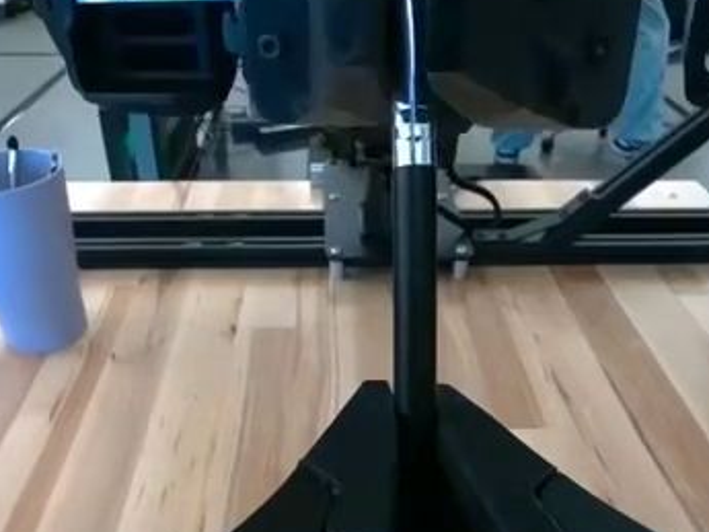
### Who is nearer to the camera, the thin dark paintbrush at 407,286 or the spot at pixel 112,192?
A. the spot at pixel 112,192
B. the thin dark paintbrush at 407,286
B

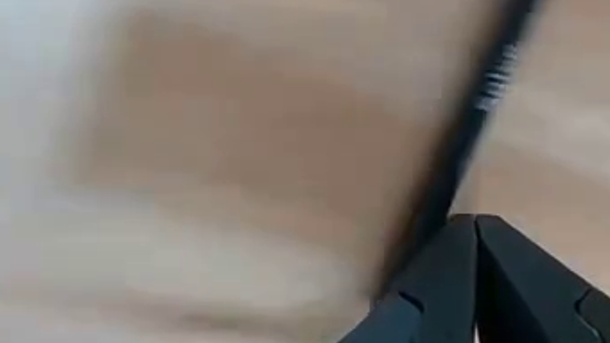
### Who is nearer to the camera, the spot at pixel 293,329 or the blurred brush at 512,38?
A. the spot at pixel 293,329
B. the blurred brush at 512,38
B

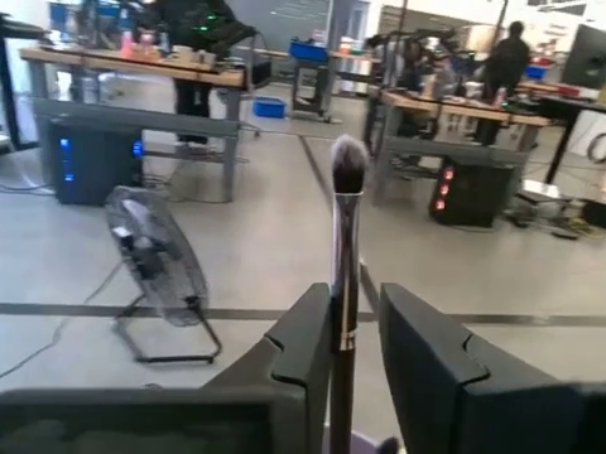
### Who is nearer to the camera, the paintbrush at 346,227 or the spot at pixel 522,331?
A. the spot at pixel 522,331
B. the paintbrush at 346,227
B

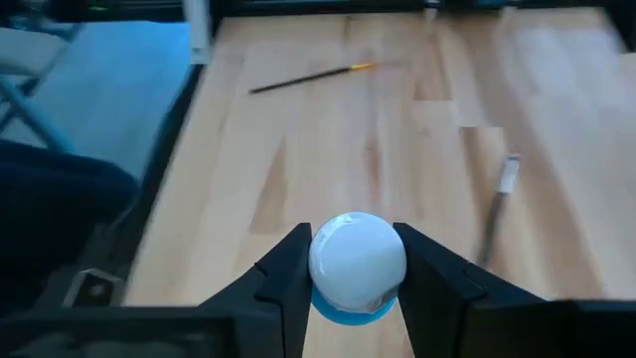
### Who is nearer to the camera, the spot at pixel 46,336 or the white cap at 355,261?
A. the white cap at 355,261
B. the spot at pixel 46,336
B

